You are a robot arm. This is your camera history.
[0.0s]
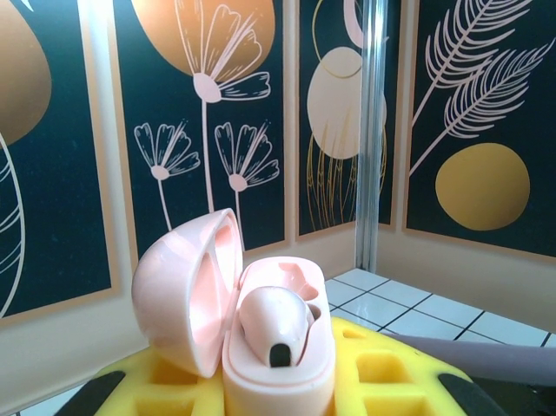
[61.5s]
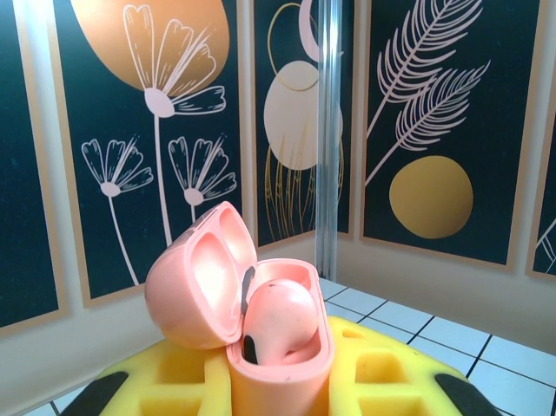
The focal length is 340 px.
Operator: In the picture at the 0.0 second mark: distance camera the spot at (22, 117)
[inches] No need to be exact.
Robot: 16 inches
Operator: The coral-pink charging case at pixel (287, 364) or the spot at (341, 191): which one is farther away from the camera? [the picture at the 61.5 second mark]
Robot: the spot at (341, 191)
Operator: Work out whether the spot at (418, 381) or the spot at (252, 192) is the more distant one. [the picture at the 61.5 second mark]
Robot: the spot at (252, 192)
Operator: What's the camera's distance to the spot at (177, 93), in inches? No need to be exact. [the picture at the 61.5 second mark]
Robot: 23 inches
